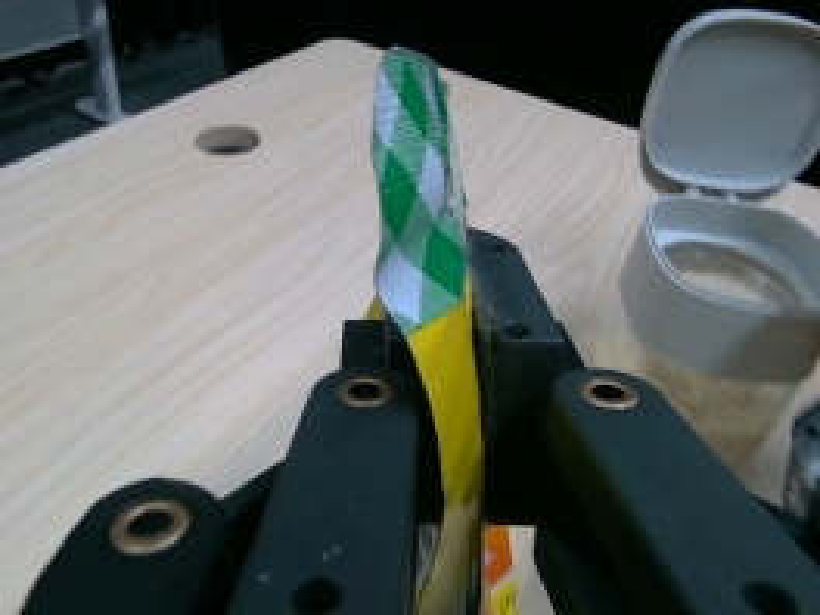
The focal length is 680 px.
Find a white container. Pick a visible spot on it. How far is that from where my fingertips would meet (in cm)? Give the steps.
Where the fingertips would meet: at (442, 287), depth ≈ 11.4 cm
White container: at (731, 88), depth ≈ 28.4 cm
Ahead = object depth − fingertip depth = 28.4 − 11.4 = 17.0 cm
Right of the fingertips ≈ 13.7 cm
Down from the fingertips ≈ -7.3 cm
Distance = √(ahead² + right² + down²) = √(17.0² + 13.7² + (-7.3)²) = 23.0 cm
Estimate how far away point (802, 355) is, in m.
0.246
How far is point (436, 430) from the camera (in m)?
0.075
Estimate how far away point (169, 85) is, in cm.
210.8
